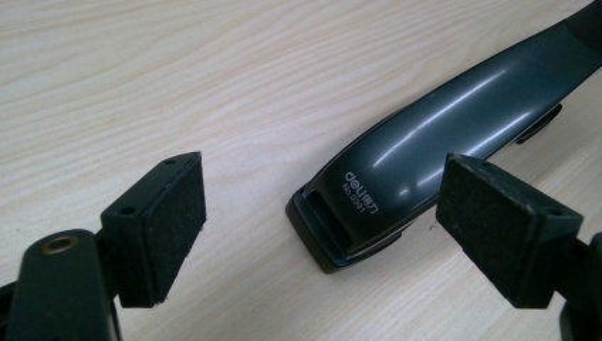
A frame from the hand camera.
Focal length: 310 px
Quick one: depth of the spot at pixel (27, 87)?
1. 38 centimeters
2. 81 centimeters
3. 18 centimeters
=> 3
I need the actual distance from the spot at pixel (355, 51) to the spot at pixel (57, 245), not the on-screen one.
1. 16 centimeters
2. 32 centimeters
3. 23 centimeters
4. 45 centimeters
=> 3
Could you estimate how far the spot at pixel (510, 230) is from the camera?
1. 4 centimeters
2. 7 centimeters
=> 2
depth check: the spot at pixel (146, 300) beyond the spot at pixel (355, 51)?
1. Yes
2. No
=> 2
